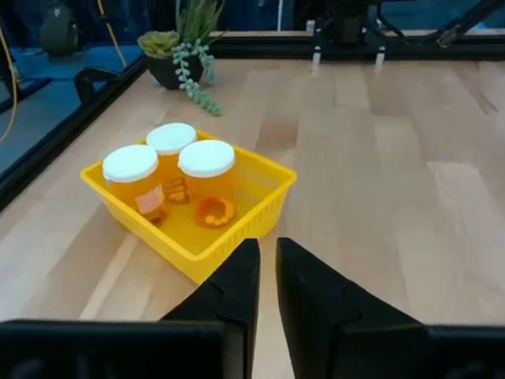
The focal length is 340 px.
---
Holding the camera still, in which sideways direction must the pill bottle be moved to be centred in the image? Right.
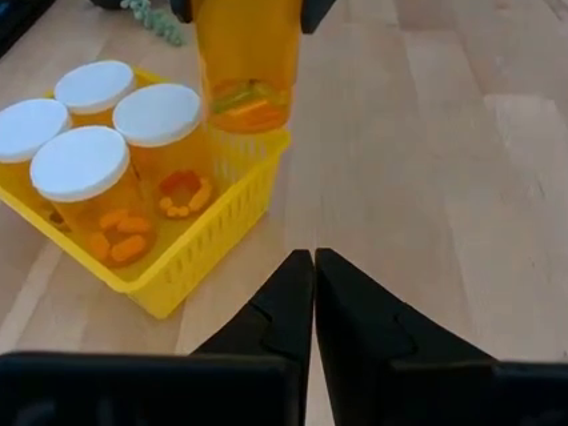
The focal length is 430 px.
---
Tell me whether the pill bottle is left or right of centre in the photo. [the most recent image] Left.
